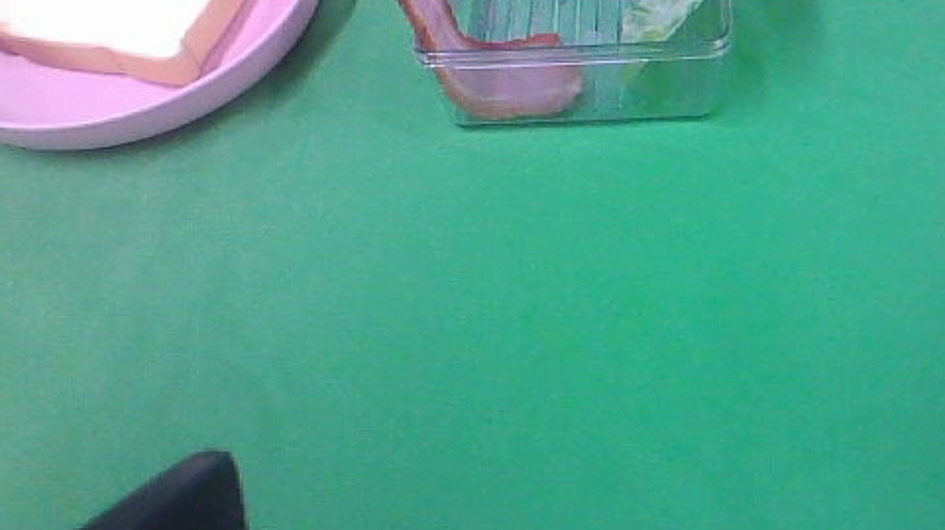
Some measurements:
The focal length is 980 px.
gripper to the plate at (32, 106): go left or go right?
left

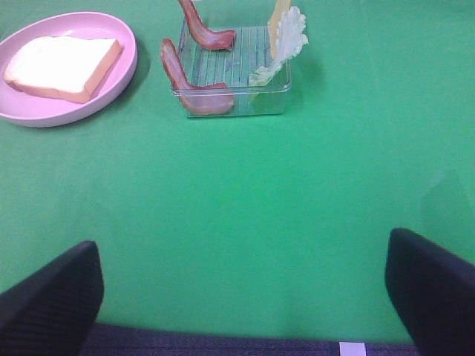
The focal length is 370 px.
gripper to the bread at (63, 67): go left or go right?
left

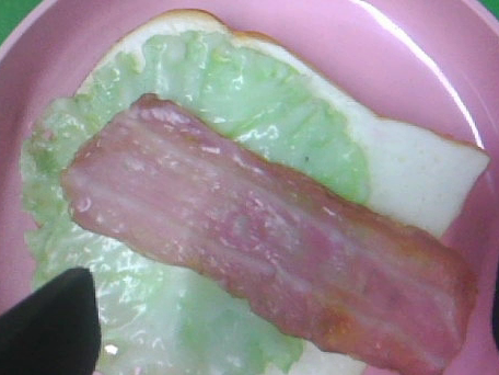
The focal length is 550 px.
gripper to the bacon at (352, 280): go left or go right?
right

